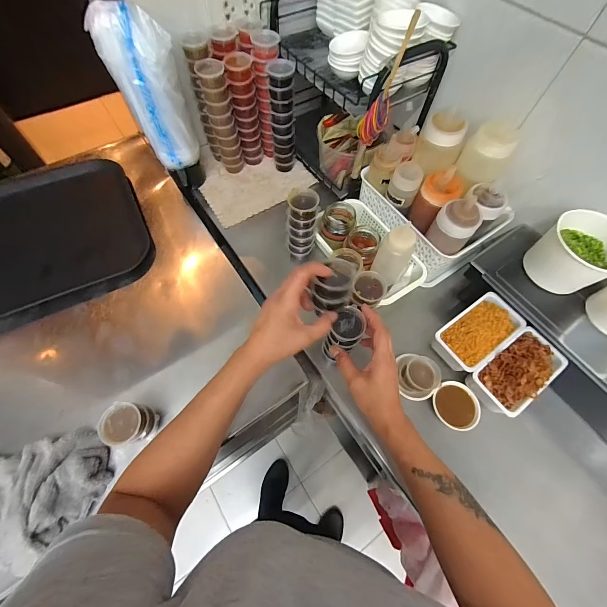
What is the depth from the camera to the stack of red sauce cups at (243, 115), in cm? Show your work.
Edges: (235, 51), (256, 165)
Actual size across the view ≈ 25.1 cm
Apparent size = √((256 - 235)² + (165 - 51)²) = 116 px
Focal length ≈ 290 px
Depth = focal length × actual size / apparent size = 290 × 25.1 / 116 = 62.8 cm
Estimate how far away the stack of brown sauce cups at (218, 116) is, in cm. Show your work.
Edges: (207, 58), (231, 173)
Actual size across the view ≈ 24.9 cm
Apparent size = √((231 - 207)² + (173 - 58)²) = 117 px
Depth = focal length × actual size / apparent size = 290 × 24.9 / 117 = 61.7 cm
